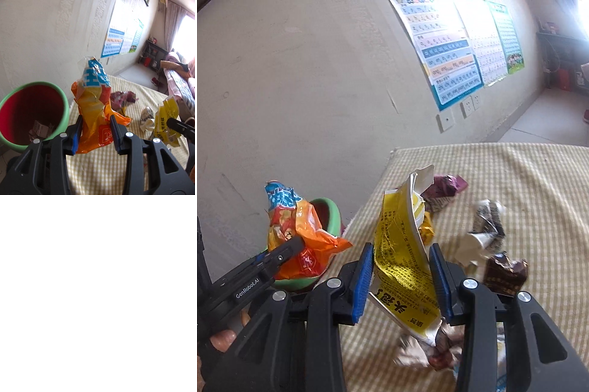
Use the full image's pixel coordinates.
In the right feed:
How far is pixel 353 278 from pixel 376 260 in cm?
3.3

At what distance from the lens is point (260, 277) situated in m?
0.110

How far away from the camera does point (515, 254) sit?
0.634ft

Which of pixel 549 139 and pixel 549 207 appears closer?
pixel 549 207

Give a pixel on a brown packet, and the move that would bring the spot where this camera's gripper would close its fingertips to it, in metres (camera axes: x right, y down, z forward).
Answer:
(506, 271), offset (0.111, 0.036, 0.027)

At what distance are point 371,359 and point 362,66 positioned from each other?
711 millimetres

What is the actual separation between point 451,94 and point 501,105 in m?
0.516

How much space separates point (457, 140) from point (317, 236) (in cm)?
83.6

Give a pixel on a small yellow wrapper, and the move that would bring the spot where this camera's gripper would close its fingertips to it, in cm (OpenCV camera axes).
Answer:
[426, 229], offset (4.2, 0.7, 13.8)

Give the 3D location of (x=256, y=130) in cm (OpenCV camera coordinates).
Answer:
(-39.4, -19.1, 40.2)

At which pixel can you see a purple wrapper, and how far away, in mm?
(445, 183), 272 mm

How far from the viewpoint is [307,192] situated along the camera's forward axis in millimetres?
569

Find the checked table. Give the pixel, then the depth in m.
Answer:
(551, 195), 0.212 m

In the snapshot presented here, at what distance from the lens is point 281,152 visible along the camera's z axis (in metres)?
0.473

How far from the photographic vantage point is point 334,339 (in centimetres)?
4.6

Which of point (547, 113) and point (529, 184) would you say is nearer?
point (529, 184)

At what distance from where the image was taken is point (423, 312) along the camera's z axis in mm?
92

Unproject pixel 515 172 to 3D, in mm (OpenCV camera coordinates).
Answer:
(220, -45, 281)

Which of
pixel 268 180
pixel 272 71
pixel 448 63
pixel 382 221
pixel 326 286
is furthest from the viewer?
pixel 448 63

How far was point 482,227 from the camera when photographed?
21.4cm

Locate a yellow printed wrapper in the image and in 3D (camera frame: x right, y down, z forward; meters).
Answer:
(400, 241), at (0.005, 0.029, 0.115)

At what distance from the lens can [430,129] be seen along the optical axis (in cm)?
73.8
